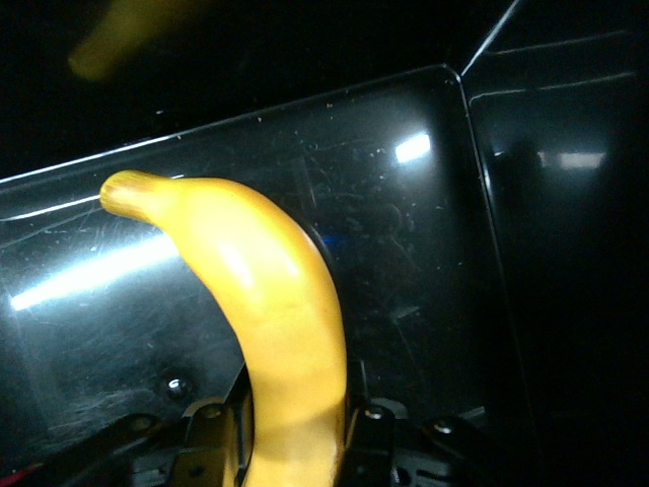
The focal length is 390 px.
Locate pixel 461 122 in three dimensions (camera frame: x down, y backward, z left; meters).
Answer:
(-0.051, -0.159, -0.055)

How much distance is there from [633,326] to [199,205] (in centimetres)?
13.3

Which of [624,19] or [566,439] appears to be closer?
[624,19]

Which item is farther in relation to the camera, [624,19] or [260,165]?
[260,165]

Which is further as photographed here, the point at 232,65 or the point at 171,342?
the point at 171,342

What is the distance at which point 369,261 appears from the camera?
16.4 cm

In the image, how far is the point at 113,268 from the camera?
17.1 cm

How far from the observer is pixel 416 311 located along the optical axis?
0.539ft

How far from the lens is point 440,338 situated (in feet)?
0.54

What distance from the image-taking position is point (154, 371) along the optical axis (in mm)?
173

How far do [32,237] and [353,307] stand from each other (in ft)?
0.47

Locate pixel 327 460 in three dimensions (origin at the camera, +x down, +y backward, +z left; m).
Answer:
(0.070, -0.130, 0.000)

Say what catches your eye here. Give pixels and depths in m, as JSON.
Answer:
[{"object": "banana", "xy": [275, 295], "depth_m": 0.126}]

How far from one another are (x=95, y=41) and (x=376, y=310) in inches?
5.12

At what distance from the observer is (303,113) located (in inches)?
6.39

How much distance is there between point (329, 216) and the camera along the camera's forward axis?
0.538 ft

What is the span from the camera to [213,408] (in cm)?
12.0

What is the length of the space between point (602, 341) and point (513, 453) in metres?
0.08
